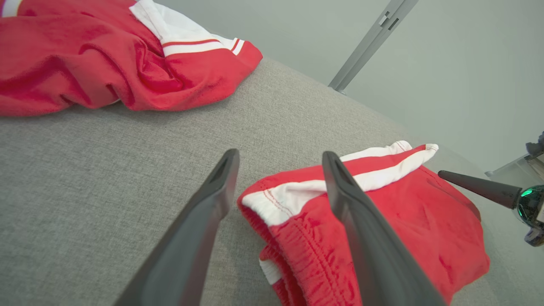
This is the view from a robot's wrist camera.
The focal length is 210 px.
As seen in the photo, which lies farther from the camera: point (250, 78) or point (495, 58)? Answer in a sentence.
The farther one is point (495, 58).
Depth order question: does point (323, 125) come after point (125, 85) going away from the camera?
Yes.
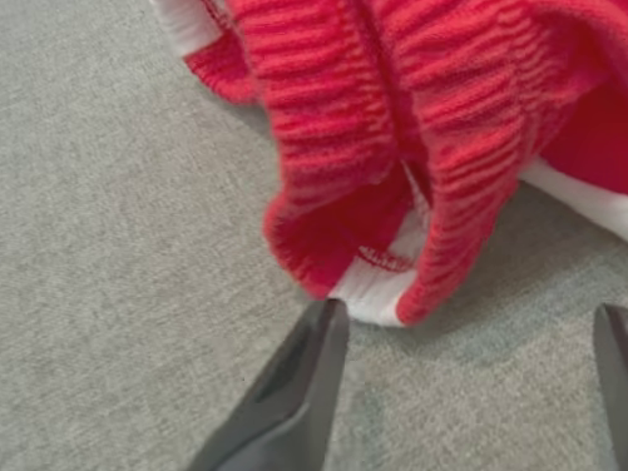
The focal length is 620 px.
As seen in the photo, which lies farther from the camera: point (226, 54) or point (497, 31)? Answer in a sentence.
The farther one is point (226, 54).
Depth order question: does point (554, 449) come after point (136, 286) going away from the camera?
No.
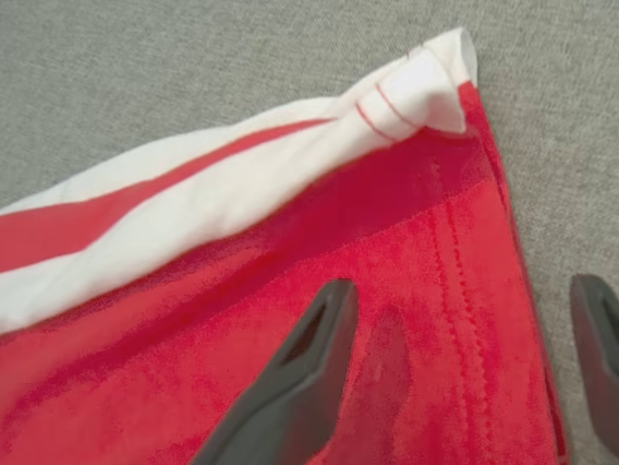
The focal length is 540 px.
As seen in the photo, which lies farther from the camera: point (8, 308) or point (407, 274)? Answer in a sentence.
The farther one is point (8, 308).
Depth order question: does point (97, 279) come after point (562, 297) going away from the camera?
Yes.
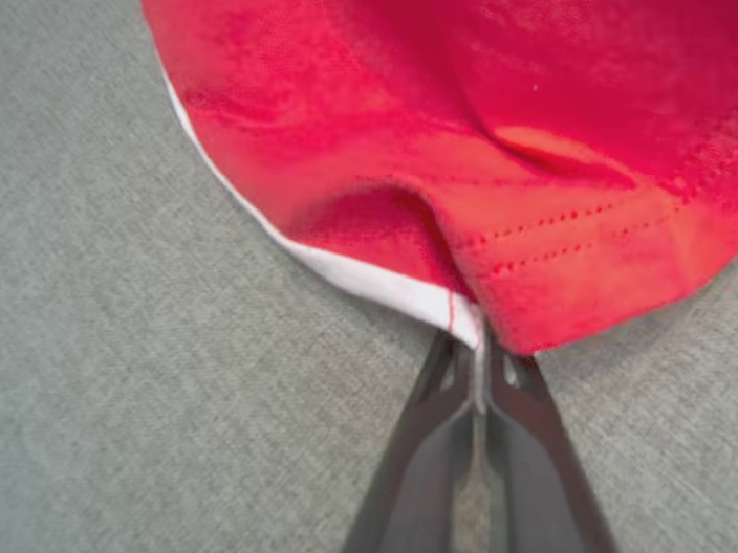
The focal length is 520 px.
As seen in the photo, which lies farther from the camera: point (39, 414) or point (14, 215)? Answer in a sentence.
The farther one is point (14, 215).
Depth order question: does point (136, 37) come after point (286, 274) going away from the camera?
Yes.
